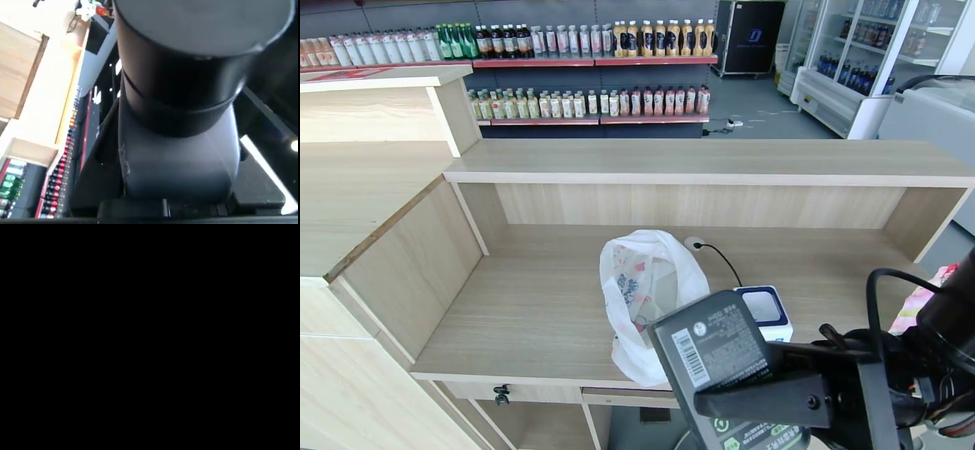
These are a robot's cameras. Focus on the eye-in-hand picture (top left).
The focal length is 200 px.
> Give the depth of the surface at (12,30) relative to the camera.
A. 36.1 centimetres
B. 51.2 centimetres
B
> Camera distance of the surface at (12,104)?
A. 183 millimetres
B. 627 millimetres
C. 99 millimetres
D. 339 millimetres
B
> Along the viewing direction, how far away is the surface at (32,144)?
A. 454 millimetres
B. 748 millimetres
B
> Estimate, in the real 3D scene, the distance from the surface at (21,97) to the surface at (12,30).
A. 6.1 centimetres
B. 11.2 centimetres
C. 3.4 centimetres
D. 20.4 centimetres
D
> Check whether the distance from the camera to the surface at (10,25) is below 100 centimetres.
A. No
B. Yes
B
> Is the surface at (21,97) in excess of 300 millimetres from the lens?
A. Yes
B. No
A
